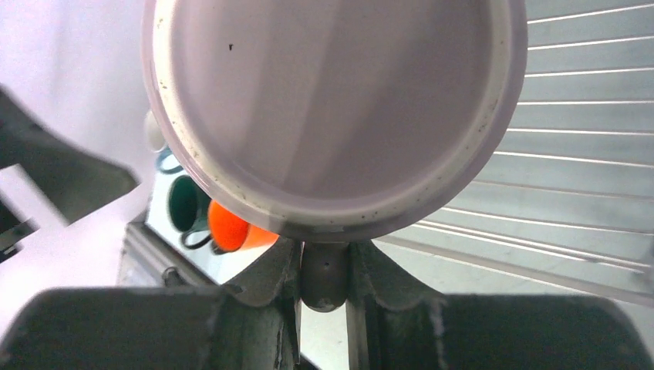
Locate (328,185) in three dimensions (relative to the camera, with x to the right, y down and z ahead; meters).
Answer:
(0.000, 0.000, 0.104)

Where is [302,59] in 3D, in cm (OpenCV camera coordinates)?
(-0.8, -3.9, 10.3)

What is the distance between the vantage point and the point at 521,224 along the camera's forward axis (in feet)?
1.05

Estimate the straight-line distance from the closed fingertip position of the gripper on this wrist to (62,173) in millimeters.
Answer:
182

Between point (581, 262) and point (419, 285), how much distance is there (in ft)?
0.99

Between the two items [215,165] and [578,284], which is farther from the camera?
[578,284]

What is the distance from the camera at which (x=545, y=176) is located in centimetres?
31.0

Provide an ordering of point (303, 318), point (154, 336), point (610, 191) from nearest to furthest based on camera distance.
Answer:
point (154, 336) < point (610, 191) < point (303, 318)

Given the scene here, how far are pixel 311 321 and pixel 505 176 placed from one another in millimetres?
315

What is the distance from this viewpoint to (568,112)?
0.989ft

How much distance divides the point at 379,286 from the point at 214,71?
78mm

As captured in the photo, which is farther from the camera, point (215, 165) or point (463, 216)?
point (463, 216)

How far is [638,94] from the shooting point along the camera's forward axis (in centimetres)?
27.4

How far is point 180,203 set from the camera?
0.53m

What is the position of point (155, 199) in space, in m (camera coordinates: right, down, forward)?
(-0.379, 0.031, 0.718)

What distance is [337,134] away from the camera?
0.342 feet

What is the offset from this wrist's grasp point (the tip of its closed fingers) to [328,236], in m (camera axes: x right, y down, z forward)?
(0.001, -0.001, -0.047)

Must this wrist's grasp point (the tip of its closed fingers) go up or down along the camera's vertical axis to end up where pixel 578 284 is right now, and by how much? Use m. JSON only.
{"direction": "down", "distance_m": 0.073}

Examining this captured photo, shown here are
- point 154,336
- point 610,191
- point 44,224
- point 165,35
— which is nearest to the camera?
point 154,336

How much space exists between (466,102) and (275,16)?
0.06 meters

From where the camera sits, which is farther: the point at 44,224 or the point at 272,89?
the point at 44,224

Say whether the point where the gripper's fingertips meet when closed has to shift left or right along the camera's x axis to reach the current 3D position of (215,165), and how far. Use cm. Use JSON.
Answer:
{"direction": "left", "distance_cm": 3.2}

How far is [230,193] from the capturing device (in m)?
0.10

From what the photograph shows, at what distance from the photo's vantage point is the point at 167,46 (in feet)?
0.31

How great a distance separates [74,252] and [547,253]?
2.849 feet

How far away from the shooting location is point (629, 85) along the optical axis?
0.28 meters

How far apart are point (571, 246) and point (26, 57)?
0.82 meters
